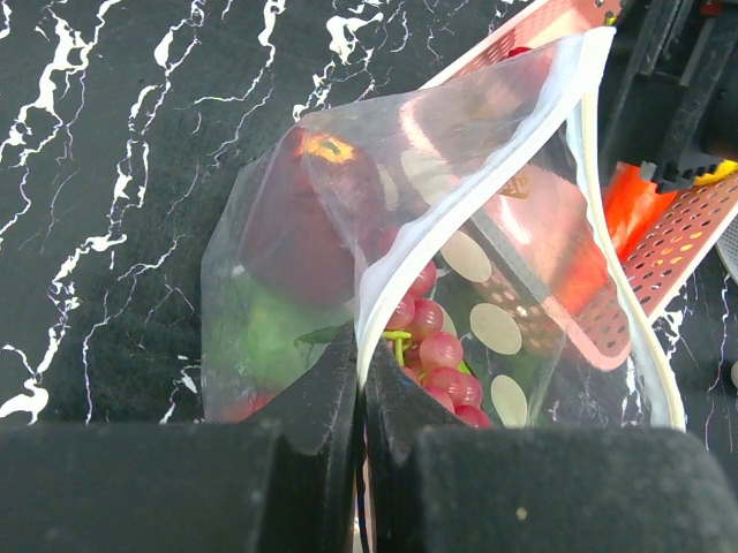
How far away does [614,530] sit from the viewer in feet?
0.095

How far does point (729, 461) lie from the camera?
427 millimetres

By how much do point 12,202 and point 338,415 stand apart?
30.2 cm

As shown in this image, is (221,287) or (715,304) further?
(715,304)

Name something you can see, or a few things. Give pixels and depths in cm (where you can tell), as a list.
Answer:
- zipper (476, 190): 11.1 cm
- red apple (303, 219)

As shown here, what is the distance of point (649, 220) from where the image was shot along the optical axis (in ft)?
1.280

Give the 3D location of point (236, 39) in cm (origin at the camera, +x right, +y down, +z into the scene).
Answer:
(-9.4, -16.8, 35.3)

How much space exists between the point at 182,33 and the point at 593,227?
31.7 cm

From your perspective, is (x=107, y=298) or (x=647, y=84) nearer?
(x=647, y=84)

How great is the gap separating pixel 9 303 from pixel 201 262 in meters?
0.109

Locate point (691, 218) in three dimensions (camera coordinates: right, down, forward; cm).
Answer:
(24.6, -4.4, 37.7)

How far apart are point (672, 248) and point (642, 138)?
162 millimetres

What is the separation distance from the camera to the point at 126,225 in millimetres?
310

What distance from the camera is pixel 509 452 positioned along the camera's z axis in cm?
3.2

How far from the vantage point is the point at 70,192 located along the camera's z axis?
0.996 feet

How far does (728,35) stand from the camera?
206mm

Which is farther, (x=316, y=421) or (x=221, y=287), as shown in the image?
(x=221, y=287)

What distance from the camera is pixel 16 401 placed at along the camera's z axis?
0.910 ft
